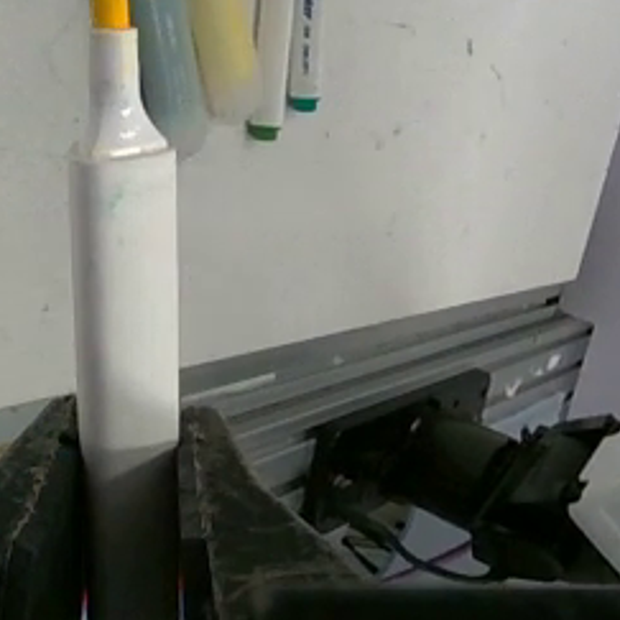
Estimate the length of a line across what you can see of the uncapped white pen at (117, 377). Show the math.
Physical span ≈ 1.2 cm
Edge pixels: (77, 378), (177, 376)
Apparent span = √((177 − 77)² + (378 − 376)²) = 100 px
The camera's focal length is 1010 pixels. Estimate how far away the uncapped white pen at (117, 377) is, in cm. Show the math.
Distance from the camera = focal length × physical span ÷ apparent span = 1010 × 1.2 ÷ 100 = 12.1 cm
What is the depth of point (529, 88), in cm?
60.2
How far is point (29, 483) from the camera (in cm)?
10.7
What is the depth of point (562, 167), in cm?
68.3
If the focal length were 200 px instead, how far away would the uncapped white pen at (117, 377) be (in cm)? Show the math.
Distance from the camera = focal length × physical span ÷ apparent span = 200 × 1.2 ÷ 100 = 2.4 cm
